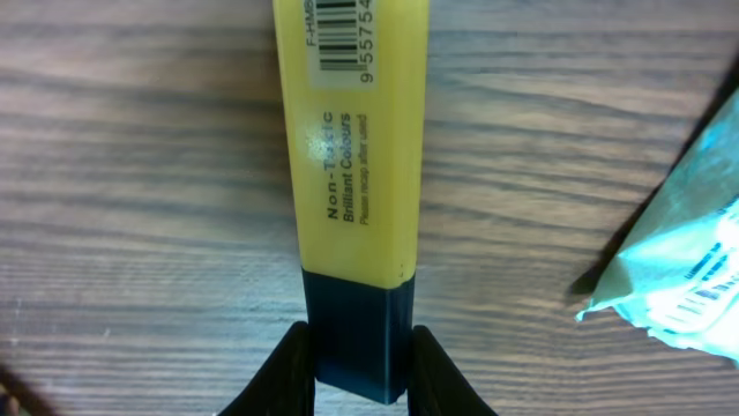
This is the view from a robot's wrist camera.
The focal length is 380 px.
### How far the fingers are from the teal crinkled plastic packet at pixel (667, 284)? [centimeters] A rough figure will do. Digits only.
8

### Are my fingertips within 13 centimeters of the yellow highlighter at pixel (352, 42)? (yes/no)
yes

